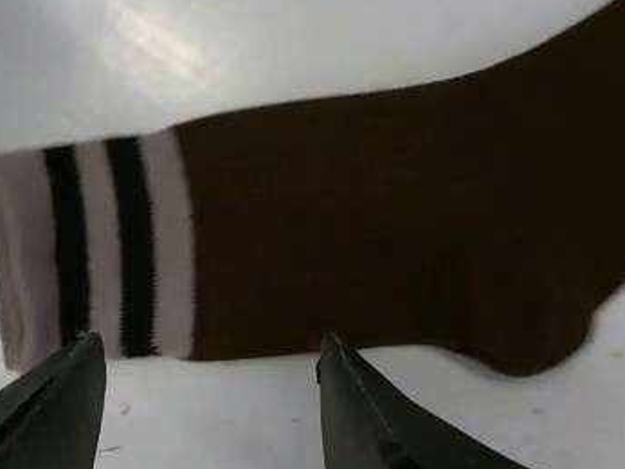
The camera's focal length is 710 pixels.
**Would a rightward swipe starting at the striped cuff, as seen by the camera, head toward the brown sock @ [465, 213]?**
yes

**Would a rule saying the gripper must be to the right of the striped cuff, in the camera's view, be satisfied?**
yes

